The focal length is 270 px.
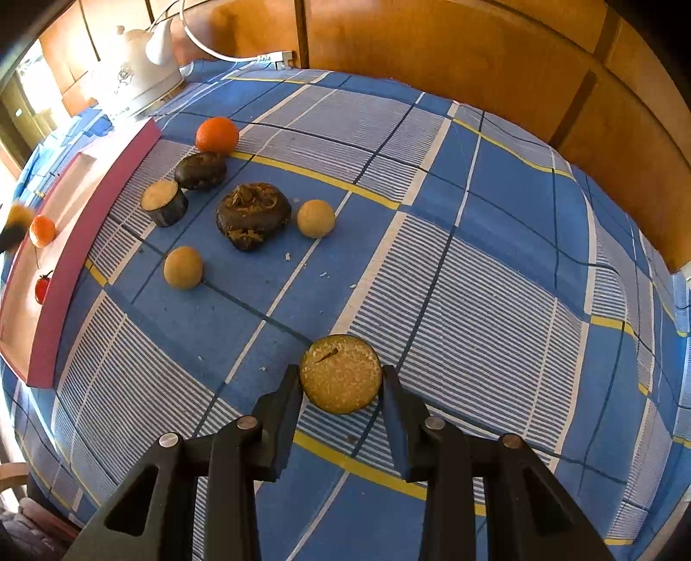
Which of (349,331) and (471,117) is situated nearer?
(349,331)

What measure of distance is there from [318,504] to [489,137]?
0.35 metres

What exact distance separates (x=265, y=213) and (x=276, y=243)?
2.2 cm

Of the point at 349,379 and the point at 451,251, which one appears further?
the point at 451,251

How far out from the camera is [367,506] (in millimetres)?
106

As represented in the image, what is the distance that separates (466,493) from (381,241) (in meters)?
0.14

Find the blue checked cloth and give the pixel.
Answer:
[475, 281]

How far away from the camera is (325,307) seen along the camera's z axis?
148mm

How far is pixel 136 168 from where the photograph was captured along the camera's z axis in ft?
0.65

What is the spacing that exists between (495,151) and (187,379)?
32.5 cm

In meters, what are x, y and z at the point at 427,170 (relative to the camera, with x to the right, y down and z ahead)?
(0.071, -0.106, 0.188)

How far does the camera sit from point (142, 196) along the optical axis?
15.1cm

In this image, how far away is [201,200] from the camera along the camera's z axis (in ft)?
0.59

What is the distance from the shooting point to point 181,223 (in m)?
0.17

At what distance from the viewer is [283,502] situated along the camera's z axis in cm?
10.6

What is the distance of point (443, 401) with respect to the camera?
0.423ft

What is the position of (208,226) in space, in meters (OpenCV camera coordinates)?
(-0.095, -0.054, 0.169)

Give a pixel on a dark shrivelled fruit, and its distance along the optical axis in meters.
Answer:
[253,216], 0.146 meters

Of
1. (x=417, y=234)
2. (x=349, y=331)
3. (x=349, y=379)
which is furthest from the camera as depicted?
(x=417, y=234)
